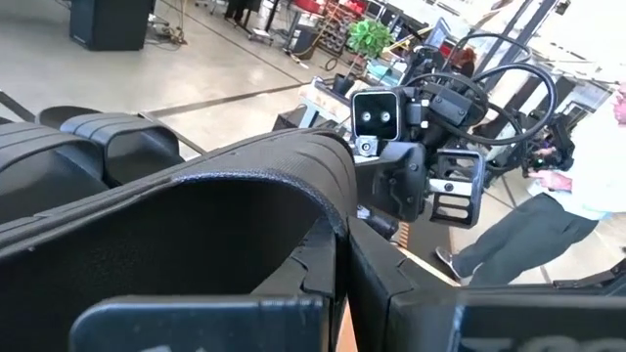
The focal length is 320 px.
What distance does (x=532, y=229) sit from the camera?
1525 mm

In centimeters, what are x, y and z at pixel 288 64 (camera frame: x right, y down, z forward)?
(-41.5, -173.5, 477.3)

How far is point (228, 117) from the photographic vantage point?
2.678m

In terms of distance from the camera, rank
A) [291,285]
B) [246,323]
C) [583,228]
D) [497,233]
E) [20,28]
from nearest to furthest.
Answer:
1. [246,323]
2. [291,285]
3. [583,228]
4. [497,233]
5. [20,28]

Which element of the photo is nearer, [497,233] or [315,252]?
[315,252]

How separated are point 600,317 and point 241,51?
4.767 m

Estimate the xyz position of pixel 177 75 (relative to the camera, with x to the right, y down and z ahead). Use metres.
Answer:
(-1.281, -0.958, 2.924)

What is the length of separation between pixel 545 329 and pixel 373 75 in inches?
89.68

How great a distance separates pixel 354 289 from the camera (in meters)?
0.082

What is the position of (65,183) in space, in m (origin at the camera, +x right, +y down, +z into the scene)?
(-0.237, 0.004, 0.297)

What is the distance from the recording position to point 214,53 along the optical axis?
384.6 centimetres

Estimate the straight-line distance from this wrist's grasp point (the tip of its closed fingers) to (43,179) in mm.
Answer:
308

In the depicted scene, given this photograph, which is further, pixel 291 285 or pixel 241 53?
pixel 241 53

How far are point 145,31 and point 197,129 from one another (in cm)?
144.2

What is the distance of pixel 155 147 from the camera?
1.245 feet

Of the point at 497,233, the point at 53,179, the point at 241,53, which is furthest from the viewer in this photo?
the point at 241,53

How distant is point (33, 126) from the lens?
300 millimetres

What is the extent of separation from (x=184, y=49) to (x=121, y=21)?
31.23 inches

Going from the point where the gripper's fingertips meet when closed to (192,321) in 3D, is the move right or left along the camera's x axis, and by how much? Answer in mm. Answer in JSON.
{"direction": "left", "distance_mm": 23}

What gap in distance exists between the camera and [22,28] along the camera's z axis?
8.122ft

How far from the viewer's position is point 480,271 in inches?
70.39

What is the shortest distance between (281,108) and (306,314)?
3.394m

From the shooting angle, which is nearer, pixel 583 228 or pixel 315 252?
pixel 315 252

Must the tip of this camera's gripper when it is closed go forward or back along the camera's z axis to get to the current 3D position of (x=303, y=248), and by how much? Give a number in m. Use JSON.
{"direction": "back", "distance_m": 0.032}

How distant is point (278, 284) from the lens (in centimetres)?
6.1

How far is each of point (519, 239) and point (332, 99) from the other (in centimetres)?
118.8

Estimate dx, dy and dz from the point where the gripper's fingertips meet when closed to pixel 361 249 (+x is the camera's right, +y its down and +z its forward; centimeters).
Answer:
(0.1, -0.2, -3.2)
